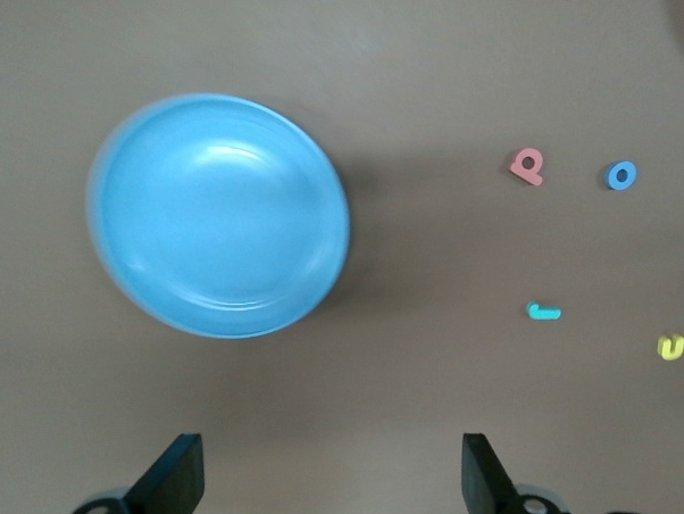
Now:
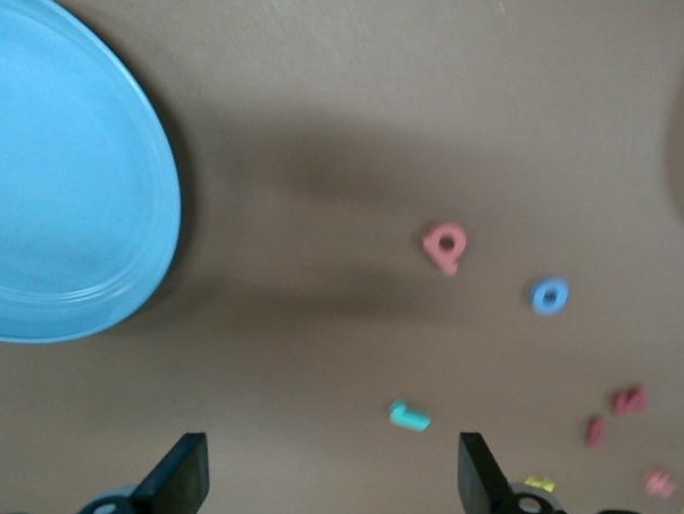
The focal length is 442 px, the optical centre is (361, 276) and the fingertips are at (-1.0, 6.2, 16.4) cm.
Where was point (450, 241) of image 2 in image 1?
[530, 161]
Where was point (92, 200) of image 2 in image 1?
[288, 223]
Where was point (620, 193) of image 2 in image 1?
[649, 75]
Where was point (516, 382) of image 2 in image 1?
[619, 255]
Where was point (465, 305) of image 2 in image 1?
[557, 205]
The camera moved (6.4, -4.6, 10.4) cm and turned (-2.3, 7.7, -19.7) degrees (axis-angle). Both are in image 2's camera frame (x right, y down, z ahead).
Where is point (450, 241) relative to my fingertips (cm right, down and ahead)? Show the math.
Match in image 1: (530, 161)
Lens distortion: small
Without the rotation = (530, 161) rotated by (2.3, -7.7, 19.7) degrees = (497, 200)
Shift in x = 497 − 450 = 47 px
Pixels from centre = 497 − 361 = 136 px
Depth = (focal length × move right − pixels from centre × move ahead) ÷ shift = (442 × 6.4 − 136 × 10.4) ÷ 47 = (2828.8 − 1414.4) ÷ 47 = 1414.4 ÷ 47 = 30.1 cm
Right of the camera = (x − centre x) × depth ÷ focal length = (450 − 361) × 30.1 ÷ 442 = 6.1 cm
Down from the camera = (y − centre y) × depth ÷ focal length = (241 − 276) × 30.1 ÷ 442 = -2.4 cm
From the fingertips = (right, down, depth) − fingertips = (6.1, -2.4, 30.1) − (-1.0, 6.2, 16.4) = (7.1, -8.6, 13.7) cm
Between the fingers? no
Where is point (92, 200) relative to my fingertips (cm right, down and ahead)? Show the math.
Match in image 1: (288, 223)
Lens distortion: small
Without the rotation = (288, 223) rotated by (2.3, -7.7, 19.7) degrees = (252, 171)
Shift in x = 252 − 92 = 160 px
Pixels from centre = 252 − 361 = -109 px
Depth = (focal length × move right − pixels from centre × move ahead) ÷ shift = (442 × 6.4 − (-109) × 10.4) ÷ 160 = (2828.8 − (-1133.6)) ÷ 160 = 3962.4 ÷ 160 = 24.8 cm
Right of the camera ≈ -15.3 cm
Down from the camera ≈ -4.3 cm
From the fingertips = (right, down, depth) − fingertips = (-15.3, -4.3, 24.8) − (-1.0, 6.2, 16.4) = (-14.3, -10.5, 8.4) cm
Between the fingers? no
